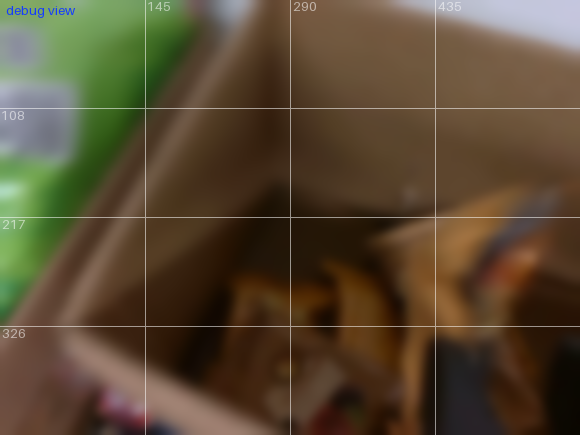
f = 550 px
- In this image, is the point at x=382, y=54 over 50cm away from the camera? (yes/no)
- no
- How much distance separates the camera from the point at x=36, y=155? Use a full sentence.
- The camera sees the point at x=36, y=155 at a depth of 21.0cm.
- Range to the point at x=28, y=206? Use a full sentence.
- As far as I can tell, the point at x=28, y=206 is 21.1cm from the camera.
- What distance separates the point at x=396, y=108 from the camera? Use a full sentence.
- The scene depth at the point at x=396, y=108 is 27.8cm.
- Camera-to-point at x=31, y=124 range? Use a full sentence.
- Relative to the camera, the point at x=31, y=124 sits at a depth of 20.8cm.
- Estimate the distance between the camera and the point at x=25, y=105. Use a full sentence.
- The depth of the point at x=25, y=105 is 20.8cm.
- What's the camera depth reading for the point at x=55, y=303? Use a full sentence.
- The depth of the point at x=55, y=303 is 23.3cm.
